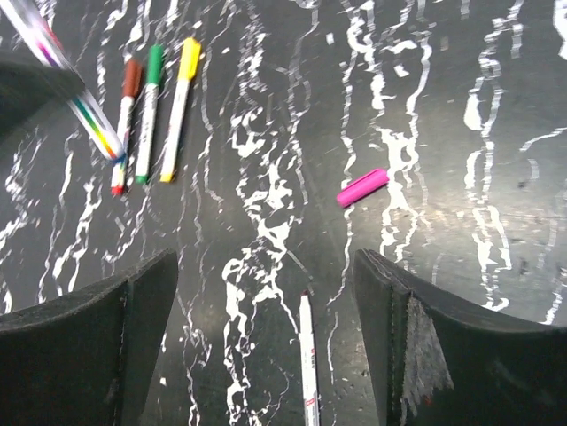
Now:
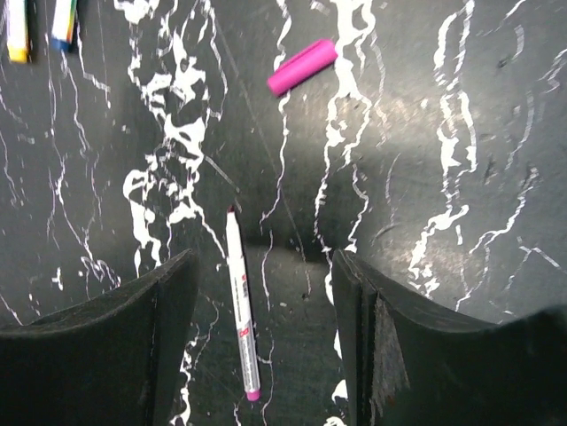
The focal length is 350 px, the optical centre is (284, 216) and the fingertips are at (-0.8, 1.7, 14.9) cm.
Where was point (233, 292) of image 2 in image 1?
[302, 364]
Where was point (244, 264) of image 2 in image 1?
[313, 339]
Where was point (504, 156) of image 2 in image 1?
[535, 257]
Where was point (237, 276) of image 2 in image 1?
[307, 349]
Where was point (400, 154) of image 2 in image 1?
[442, 253]
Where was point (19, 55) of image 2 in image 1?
[167, 178]
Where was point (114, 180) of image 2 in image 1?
[217, 266]
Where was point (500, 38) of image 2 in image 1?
[518, 167]
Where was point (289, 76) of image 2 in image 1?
[353, 193]
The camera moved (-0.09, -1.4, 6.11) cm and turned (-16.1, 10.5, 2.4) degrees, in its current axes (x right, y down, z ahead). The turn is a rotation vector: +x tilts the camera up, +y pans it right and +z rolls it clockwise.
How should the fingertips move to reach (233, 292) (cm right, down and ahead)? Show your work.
In image 1: (302, 364)
Lens distortion: small
With the camera's turn undone = (302, 364) rotated by (16.1, -10.5, -2.4) degrees = (242, 259)
Disparity in y = 259 - 292 = -33 px
Pixels from centre = 259 - 216 = 43 px
Depth = (focal length · move down - pixels from centre · move ahead) / disparity = (350 · (-1.4) - 43 · 6.11) / (-33) = (-490 - 262.73) / (-33) = -752.73 / (-33) = 22.8 cm
Right of the camera = (x - centre x) · depth / focal length = (233 - 284) · 22.8 / 350 = -3.3 cm
Down from the camera = (y - centre y) · depth / focal length = (292 - 216) · 22.8 / 350 = 5.0 cm
Offset = (right, down, depth) - fingertips = (-3.3, 5.0, 22.8) - (-0.8, 1.7, 14.9) = (-2.5, 3.3, 7.9) cm
If I closed now, would that point be between the fingertips? no
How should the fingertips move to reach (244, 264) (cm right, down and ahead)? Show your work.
In image 1: (313, 339)
Lens distortion: small
With the camera's turn undone = (313, 339) rotated by (16.1, -10.5, -2.4) degrees = (251, 236)
Disparity in y = 236 - 264 = -28 px
Pixels from centre = 236 - 216 = 20 px
Depth = (focal length · move down - pixels from centre · move ahead) / disparity = (350 · (-1.4) - 20 · 6.11) / (-28) = (-490 - 122.2) / (-28) = -612.2 / (-28) = 21.9 cm
Right of the camera = (x - centre x) · depth / focal length = (244 - 284) · 21.9 / 350 = -2.5 cm
Down from the camera = (y - centre y) · depth / focal length = (264 - 216) · 21.9 / 350 = 3.0 cm
Offset = (right, down, depth) - fingertips = (-2.5, 3.0, 21.9) - (-0.8, 1.7, 14.9) = (-1.7, 1.3, 7.0) cm
If I closed now, would that point be between the fingertips? no
